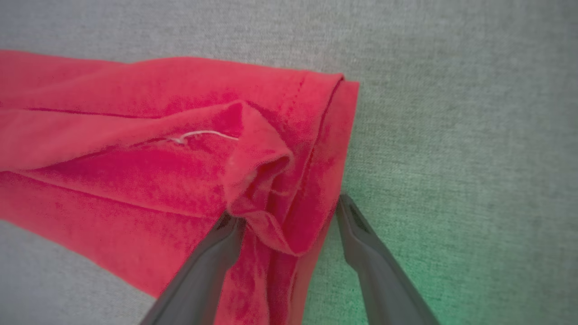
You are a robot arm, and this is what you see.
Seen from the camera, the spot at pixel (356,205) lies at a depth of 3.6 in.
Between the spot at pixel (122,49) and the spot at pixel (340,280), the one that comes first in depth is the spot at pixel (340,280).
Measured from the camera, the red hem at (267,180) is 3.7 in away.
